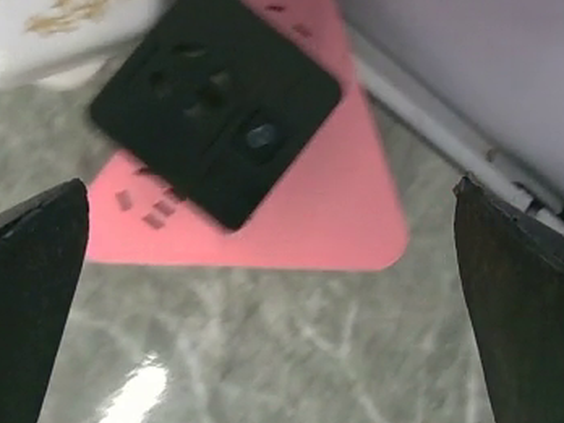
Which way should I jog the tool to line it up with the pink power strip, left or right?
Right

Project the fingertip-to-pink power strip vector onto the approach axis: how long is it?
5.3cm

